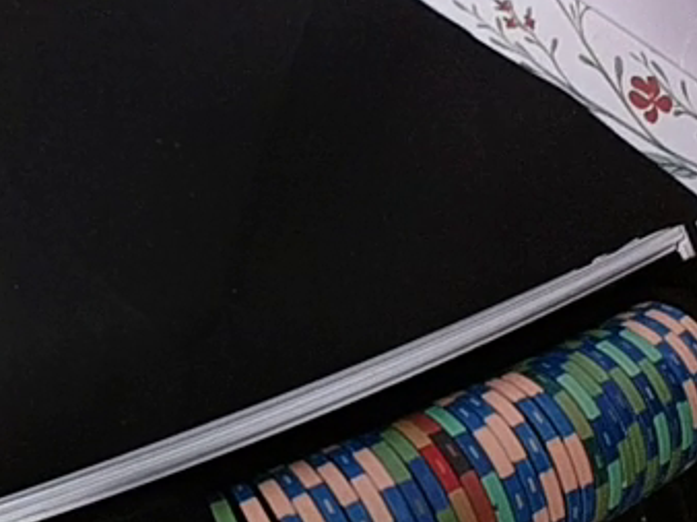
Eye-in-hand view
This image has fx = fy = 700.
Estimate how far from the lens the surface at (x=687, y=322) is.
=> The surface at (x=687, y=322) sits about 14.0 cm away.
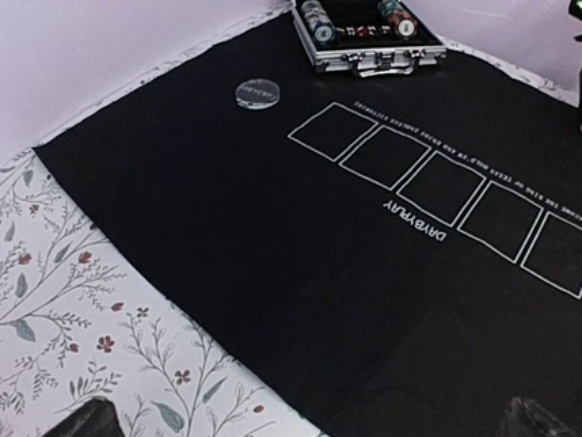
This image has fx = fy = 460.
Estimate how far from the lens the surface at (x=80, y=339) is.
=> The surface at (x=80, y=339) sits about 38.1 cm away.
